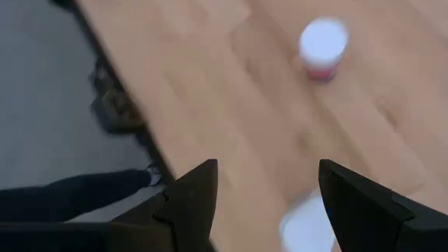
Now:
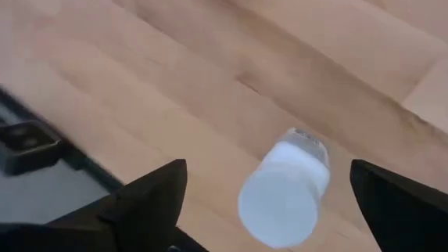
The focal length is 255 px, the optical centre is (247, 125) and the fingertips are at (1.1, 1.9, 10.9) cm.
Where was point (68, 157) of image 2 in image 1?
[139, 135]
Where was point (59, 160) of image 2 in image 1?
[133, 134]
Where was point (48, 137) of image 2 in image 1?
[136, 115]
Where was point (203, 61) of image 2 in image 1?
[275, 117]
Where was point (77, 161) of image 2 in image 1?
[144, 140]
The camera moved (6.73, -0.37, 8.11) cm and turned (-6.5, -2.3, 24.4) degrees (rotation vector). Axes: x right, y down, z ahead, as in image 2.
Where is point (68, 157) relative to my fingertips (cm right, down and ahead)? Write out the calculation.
Same point in image 1: (139, 135)
Lens distortion: small
Corrected for the turn = (139, 135) rotated by (6.5, 2.3, -24.4) degrees = (159, 148)
Shift in x = 159 - 68 = 91 px
Pixels from centre = 159 - 247 = -88 px
Depth = (focal length · move right - pixels from centre · move ahead) / shift = (255 · 6.73 - (-88) · 8.11) / 91 = (1716.15 - (-713.68)) / 91 = 2429.83 / 91 = 26.7 cm
Right of the camera ≈ -19.0 cm
Down from the camera ≈ 3.4 cm
Offset = (right, down, depth) - fingertips = (-19.0, 3.4, 26.7) - (1.1, 1.9, 10.9) = (-20.1, 1.5, 15.8) cm
Between the fingers? no
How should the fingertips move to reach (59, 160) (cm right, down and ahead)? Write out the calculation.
Same point in image 1: (133, 134)
Lens distortion: small
Corrected for the turn = (133, 134) rotated by (6.5, 2.3, -24.4) degrees = (153, 149)
Shift in x = 153 - 59 = 94 px
Pixels from centre = 153 - 247 = -94 px
Depth = (focal length · move right - pixels from centre · move ahead) / shift = (255 · 6.73 - (-94) · 8.11) / 94 = (1716.15 - (-762.34)) / 94 = 2478.49 / 94 = 26.4 cm
Right of the camera = (x - centre x) · depth / focal length = (59 - 247) · 26.4 / 255 = -19.5 cm
Down from the camera = (y - centre y) · depth / focal length = (160 - 125) · 26.4 / 255 = 3.6 cm
Offset = (right, down, depth) - fingertips = (-19.5, 3.6, 26.4) - (1.1, 1.9, 10.9) = (-20.6, 1.7, 15.5) cm
Between the fingers? no
